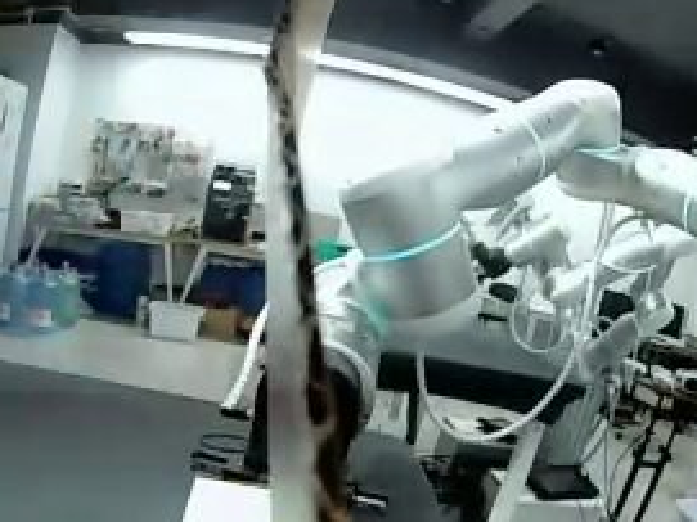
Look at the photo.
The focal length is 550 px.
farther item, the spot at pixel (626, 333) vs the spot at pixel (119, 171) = The spot at pixel (119, 171)
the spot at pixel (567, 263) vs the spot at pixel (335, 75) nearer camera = The spot at pixel (567, 263)
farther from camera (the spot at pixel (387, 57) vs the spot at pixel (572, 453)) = The spot at pixel (387, 57)
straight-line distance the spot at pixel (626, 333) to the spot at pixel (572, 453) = 0.51 m
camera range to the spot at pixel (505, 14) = 3.77 m
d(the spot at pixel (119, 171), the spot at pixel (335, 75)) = 2.16 m
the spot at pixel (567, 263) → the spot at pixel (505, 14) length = 3.07 m
